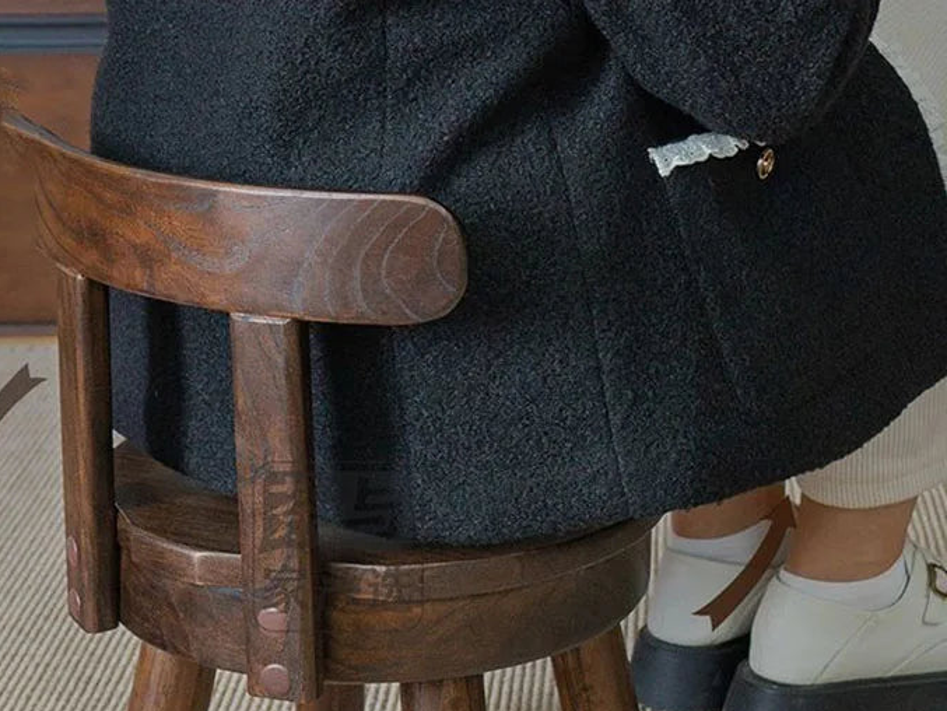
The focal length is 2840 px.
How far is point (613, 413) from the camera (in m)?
1.41
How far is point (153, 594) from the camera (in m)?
1.51
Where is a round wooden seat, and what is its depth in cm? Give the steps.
Position in the image: (367, 585)
Opposite edges: (123, 564), (627, 610)
Size in pixels = √((627 - 123)² + (610 - 564)²) = 506 px
Physical size ≈ 26.3 cm
Depth = focal length × physical size / size in pixels = 2840 × 26.3 / 506 = 147.6 cm
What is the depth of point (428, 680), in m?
1.49
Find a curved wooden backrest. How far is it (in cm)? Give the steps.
Position in the image: (270, 345)
Opposite edges: (175, 177), (309, 697)
Size in pixels = √((309 - 175)² + (697 - 177)²) = 537 px
Physical size ≈ 26.4 cm
Depth = focal length × physical size / size in pixels = 2840 × 26.4 / 537 = 139.6 cm
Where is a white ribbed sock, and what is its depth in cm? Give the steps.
Position in the image: (855, 588)
Opposite edges: (782, 582), (907, 585)
Size in pixels = √((907 - 782)² + (585 - 582)²) = 125 px
Physical size ≈ 8.1 cm
Depth = focal length × physical size / size in pixels = 2840 × 8.1 / 125 = 184.0 cm
